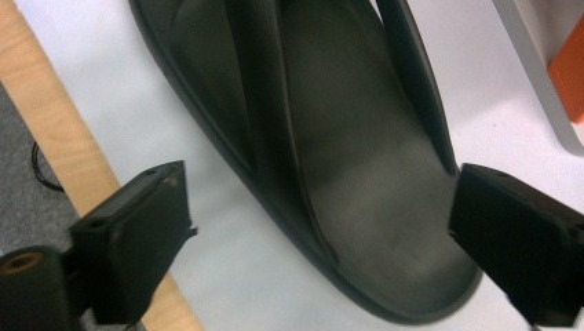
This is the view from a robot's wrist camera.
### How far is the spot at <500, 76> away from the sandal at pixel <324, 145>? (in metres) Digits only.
0.127

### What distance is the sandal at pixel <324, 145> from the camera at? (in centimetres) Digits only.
15.6

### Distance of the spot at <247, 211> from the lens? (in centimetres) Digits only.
17.9

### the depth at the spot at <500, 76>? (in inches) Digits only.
7.3

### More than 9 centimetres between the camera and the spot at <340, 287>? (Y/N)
Y

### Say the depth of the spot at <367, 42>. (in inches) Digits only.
6.3

